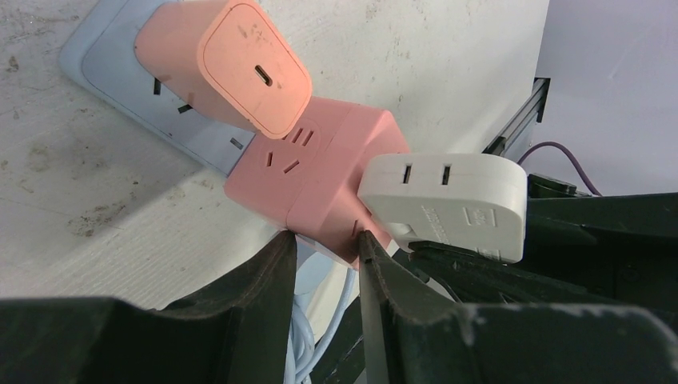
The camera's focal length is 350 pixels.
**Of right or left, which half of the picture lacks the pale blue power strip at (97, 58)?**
right

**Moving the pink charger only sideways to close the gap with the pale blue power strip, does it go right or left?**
left

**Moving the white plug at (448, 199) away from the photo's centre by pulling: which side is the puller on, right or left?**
right

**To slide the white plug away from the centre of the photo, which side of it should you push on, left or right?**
left

